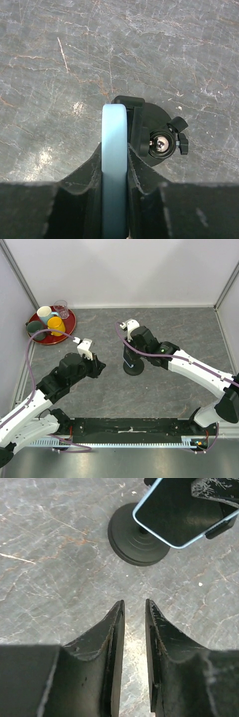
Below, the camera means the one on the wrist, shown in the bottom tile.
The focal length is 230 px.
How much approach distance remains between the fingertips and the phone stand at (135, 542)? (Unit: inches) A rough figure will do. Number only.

8

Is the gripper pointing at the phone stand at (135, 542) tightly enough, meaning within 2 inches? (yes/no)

no

